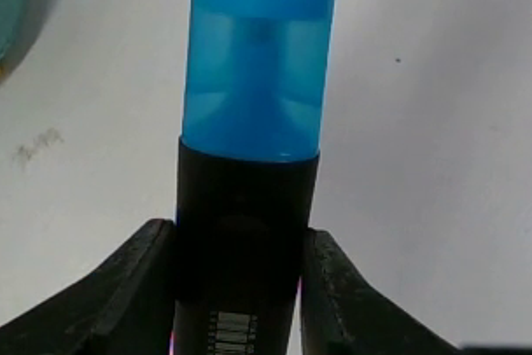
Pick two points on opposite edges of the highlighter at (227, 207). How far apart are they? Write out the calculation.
True span ~ 2.6 cm
Endpoints: (177, 203), (308, 214)
Span in the image = sqrt((308 - 177)**2 + (214 - 203)**2) = 131 px
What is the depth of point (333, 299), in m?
0.099
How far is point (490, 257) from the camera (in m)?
0.333
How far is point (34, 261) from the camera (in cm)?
33.6
